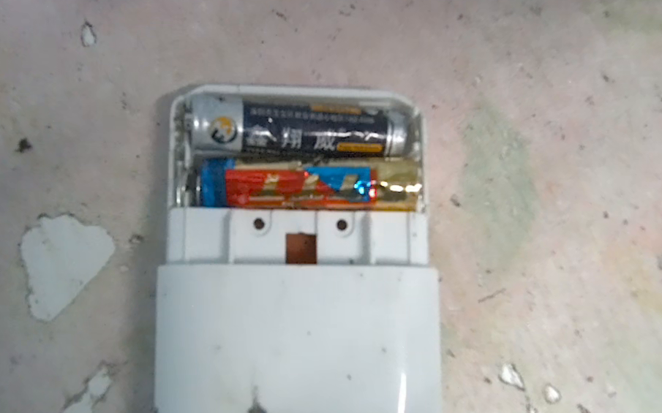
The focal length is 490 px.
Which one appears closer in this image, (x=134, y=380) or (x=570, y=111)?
(x=134, y=380)

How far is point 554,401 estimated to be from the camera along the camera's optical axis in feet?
0.36

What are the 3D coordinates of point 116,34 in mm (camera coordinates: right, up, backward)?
(-48, 35, -109)

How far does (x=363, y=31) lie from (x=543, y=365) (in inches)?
3.20

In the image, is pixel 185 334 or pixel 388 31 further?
pixel 388 31

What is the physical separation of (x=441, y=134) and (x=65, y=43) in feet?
0.28

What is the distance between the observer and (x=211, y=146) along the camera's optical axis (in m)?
0.10

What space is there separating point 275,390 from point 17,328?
0.184 feet

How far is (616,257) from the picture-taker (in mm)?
118

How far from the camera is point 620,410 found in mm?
111

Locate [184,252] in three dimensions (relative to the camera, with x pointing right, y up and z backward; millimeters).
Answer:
(-28, -9, -90)

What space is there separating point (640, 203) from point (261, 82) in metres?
0.09

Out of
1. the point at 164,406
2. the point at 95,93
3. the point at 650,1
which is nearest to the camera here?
the point at 164,406

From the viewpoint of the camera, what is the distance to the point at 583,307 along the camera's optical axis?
0.375ft

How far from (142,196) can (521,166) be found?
0.09 m

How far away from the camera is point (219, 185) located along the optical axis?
95 mm

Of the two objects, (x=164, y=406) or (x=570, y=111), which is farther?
(x=570, y=111)

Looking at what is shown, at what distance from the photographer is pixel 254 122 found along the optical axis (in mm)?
99

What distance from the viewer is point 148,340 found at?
9.8 cm

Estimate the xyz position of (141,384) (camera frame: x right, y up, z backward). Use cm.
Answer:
(-4.0, -3.5, -9.7)

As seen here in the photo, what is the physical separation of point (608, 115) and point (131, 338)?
0.12 m

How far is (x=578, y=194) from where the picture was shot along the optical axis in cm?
11.9

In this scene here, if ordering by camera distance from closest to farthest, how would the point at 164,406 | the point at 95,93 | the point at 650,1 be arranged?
the point at 164,406 → the point at 95,93 → the point at 650,1
